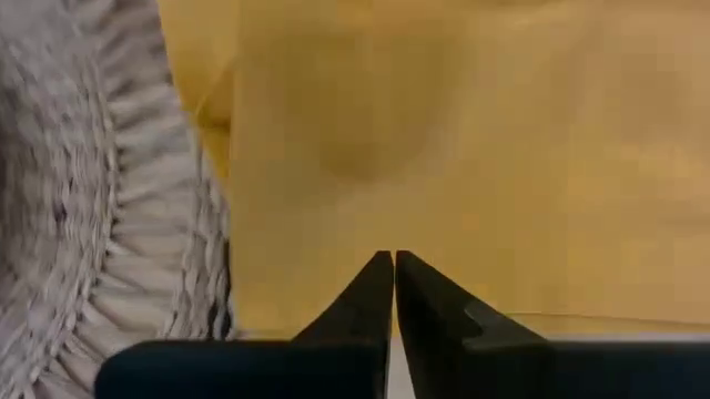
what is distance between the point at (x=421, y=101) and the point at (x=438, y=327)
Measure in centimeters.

They're about 9.9 centimeters apart.

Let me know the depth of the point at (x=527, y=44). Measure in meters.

It's about 0.140 meters away.

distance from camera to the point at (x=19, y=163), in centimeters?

The point at (x=19, y=163) sits about 15.7 centimeters away.

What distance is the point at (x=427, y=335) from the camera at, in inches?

Looks like 2.9 inches.

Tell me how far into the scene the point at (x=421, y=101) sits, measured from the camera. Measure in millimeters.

Depth: 141 millimeters.

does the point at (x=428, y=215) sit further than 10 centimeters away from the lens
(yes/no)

yes

